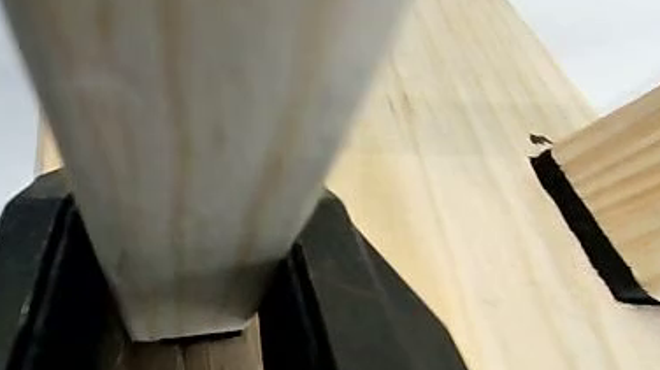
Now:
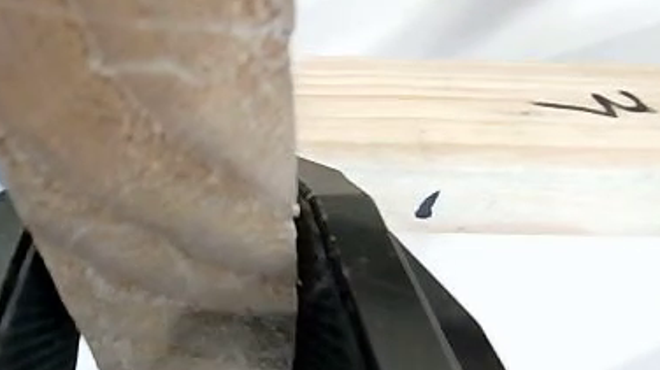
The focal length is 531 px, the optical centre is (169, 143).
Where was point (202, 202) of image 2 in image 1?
moved
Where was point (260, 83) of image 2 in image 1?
moved
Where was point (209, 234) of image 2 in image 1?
moved
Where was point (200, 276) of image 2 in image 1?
moved
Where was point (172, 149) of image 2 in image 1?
moved
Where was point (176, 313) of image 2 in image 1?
moved
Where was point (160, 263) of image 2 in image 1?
moved
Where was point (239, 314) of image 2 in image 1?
moved
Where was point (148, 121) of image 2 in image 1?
moved
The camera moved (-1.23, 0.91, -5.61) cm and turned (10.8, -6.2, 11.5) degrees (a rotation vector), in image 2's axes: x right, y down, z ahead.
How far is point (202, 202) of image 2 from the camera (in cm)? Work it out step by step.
Match in image 1: it moved, so can't triangulate
Depth by eye ≈ 5.9 cm
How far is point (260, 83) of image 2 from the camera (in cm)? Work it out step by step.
Match in image 1: it moved, so can't triangulate
Depth by eye ≈ 5.4 cm
